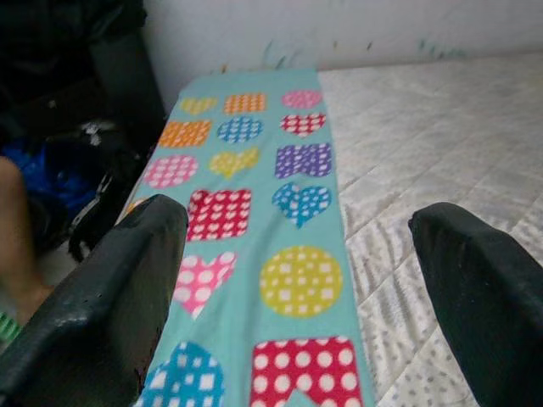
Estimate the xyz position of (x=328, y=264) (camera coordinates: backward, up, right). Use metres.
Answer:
(-0.579, -0.111, 0.093)

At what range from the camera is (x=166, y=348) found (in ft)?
1.59

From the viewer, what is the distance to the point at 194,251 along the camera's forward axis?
62.8 cm

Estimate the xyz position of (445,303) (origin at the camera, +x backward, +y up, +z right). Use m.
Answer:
(-0.086, -0.026, 0.043)

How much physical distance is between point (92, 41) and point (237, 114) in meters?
0.42

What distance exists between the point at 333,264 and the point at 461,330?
1.673 feet

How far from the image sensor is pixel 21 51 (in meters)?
0.90

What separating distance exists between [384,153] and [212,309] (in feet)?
1.80

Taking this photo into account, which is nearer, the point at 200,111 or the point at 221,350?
the point at 221,350

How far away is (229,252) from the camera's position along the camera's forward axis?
0.62 meters

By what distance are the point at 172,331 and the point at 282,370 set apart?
0.565 feet

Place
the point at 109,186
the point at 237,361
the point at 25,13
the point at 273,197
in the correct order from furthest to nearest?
the point at 109,186, the point at 25,13, the point at 273,197, the point at 237,361

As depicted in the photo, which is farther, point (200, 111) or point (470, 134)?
point (200, 111)

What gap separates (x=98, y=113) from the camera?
3.383 feet

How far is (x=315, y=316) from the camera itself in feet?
1.67

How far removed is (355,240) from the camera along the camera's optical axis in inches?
24.52

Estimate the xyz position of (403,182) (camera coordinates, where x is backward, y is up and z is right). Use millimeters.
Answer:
(-734, 35, 277)

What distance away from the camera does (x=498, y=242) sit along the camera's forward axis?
0.239 feet

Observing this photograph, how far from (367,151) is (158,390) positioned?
658 mm

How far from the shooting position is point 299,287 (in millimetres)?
549

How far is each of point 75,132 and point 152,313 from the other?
46.58 inches

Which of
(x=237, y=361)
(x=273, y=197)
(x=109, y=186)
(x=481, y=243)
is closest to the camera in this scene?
(x=481, y=243)

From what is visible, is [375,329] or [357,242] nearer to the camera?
[375,329]
